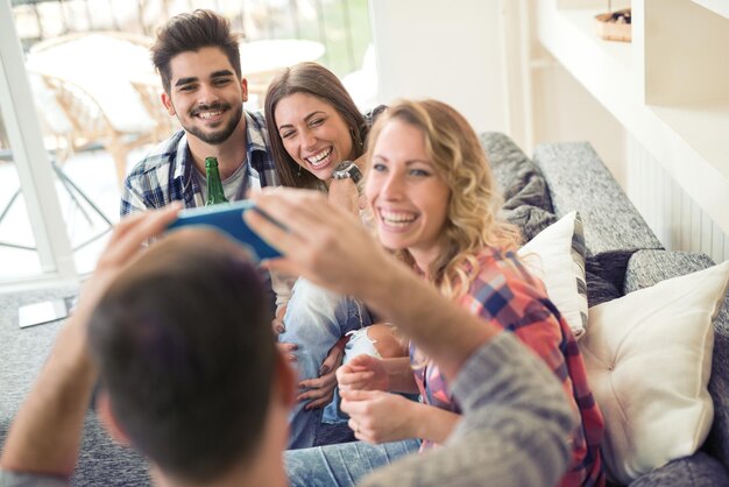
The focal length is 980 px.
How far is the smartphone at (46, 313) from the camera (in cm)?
338.7
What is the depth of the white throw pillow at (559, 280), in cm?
200.2
